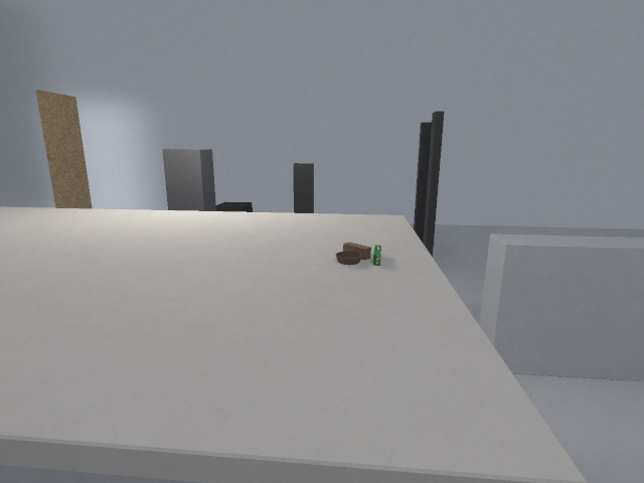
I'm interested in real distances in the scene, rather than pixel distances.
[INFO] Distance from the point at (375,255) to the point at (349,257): 6.9 centimeters
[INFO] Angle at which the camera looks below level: 14°
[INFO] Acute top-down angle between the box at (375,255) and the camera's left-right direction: 80°
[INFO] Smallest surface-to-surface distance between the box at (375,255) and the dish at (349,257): 2.3 centimeters
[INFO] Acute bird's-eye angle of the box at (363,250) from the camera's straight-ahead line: 44°
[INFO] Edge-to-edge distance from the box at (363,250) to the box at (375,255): 0.7 centimeters
